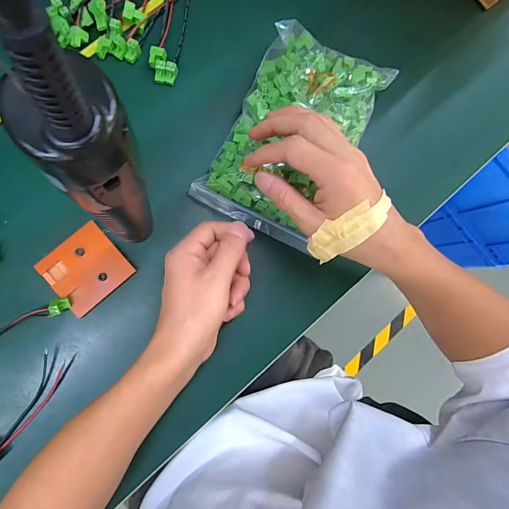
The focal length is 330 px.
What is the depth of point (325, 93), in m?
0.34
